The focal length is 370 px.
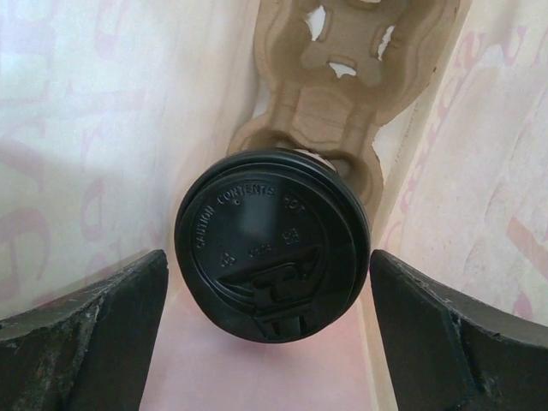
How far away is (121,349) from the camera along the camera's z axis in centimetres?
10.3

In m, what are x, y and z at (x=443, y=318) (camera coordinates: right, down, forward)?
(0.039, 0.026, 0.085)

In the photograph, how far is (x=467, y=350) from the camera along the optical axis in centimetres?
7.5

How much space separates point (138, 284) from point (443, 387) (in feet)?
0.29

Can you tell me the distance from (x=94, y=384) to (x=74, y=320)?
0.02 metres

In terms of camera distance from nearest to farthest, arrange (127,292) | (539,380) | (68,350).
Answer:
(539,380)
(68,350)
(127,292)

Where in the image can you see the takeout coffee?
(273, 243)

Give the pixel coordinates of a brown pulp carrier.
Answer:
[343,77]

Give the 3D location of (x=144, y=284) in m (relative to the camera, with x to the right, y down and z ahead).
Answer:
(-0.042, 0.026, 0.120)

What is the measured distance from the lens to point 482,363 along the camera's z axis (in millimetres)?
69

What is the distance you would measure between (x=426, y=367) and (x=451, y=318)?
0.064 feet

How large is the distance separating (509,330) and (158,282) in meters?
0.11

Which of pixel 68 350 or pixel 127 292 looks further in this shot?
pixel 127 292

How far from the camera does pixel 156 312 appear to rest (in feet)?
0.43

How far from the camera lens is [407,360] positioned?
0.11 meters

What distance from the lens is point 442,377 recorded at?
0.281 ft

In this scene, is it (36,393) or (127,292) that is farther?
(127,292)

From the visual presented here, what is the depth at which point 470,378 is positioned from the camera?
0.241 feet

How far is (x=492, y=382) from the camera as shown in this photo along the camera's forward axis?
6.6cm
